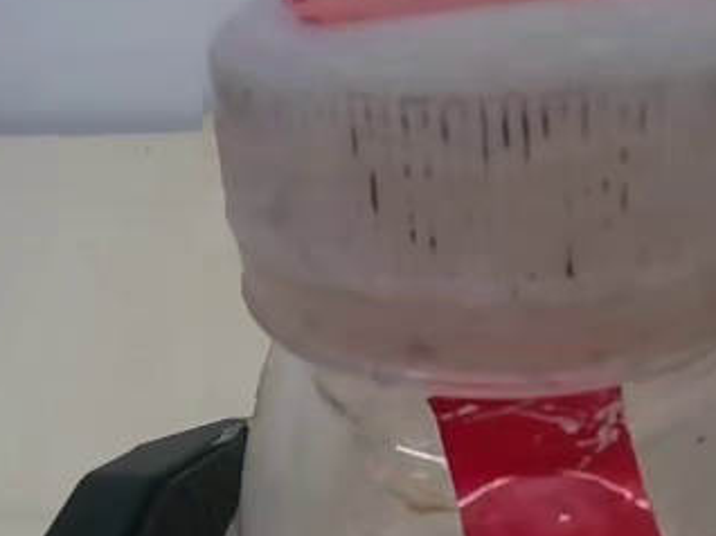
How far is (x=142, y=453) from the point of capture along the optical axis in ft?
0.28

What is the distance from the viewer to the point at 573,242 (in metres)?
0.06

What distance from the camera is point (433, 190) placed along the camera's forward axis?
5.9 cm

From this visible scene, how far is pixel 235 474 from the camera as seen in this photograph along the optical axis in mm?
89

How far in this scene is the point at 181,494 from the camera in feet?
0.26
